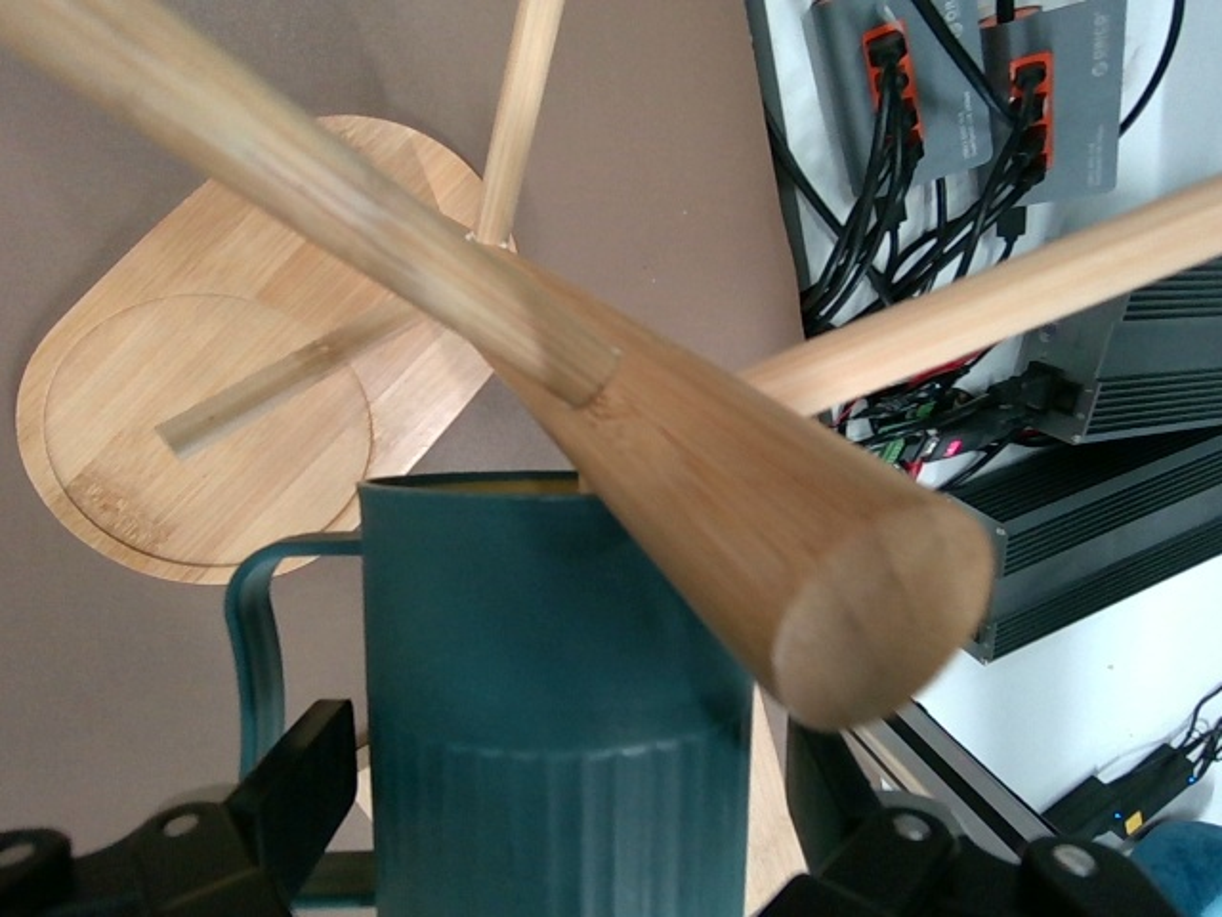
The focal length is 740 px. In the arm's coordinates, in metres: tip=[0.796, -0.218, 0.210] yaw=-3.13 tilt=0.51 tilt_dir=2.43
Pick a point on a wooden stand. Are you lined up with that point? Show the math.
Wooden stand: pixel (189, 440)
Spot straight below the gripper: (418, 438)
Gap right in the picture: about -0.068 m
Gap up in the picture: about 0.061 m
Picture right, in the arm's axes = (cos(yaw), sin(yaw)) = (cos(-3.13), sin(-3.13)) = (-1.000, -0.012)
Picture up, in the arm's axes = (-sin(yaw), cos(yaw)) = (0.012, -1.000)
Move = gap right * picture right + gap up * picture up = -0.068 * (-1.000, -0.012) + 0.061 * (0.012, -1.000) = (0.069, -0.060) m
Target = tip + move = (0.796, -0.218) + (0.069, -0.060) = (0.865, -0.278) m
Distance to move = sqrt(0.069^2 + (-0.060)^2) = 0.091 m
Lined up (within 0.02 m)? 0.091 >= 0.02, so no
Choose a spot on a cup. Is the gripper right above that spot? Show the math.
Cup: pixel (554, 707)
Spot straight below the gripper: (418, 438)
Gap right in the picture: about -0.014 m, ignoring height (the point only appears right of the landing spot because of the viewpoint)
Gap up in the picture: about 0.047 m, ignoring height (the point only appears below the landing spot because of the viewpoint)
Picture right, in the arm's axes = (cos(yaw), sin(yaw)) = (cos(-3.13), sin(-3.13)) = (-1.000, -0.012)
Picture up, in the arm's axes = (-sin(yaw), cos(yaw)) = (0.012, -1.000)
Move = gap right * picture right + gap up * picture up = -0.014 * (-1.000, -0.012) + 0.047 * (0.012, -1.000) = (0.015, -0.047) m
Target = tip + move = (0.796, -0.218) + (0.015, -0.047) = (0.811, -0.265) m
Distance to move = sqrt(0.015^2 + (-0.047)^2) = 0.049 m
Lined up (within 0.02 m)? 0.049 >= 0.02, so no
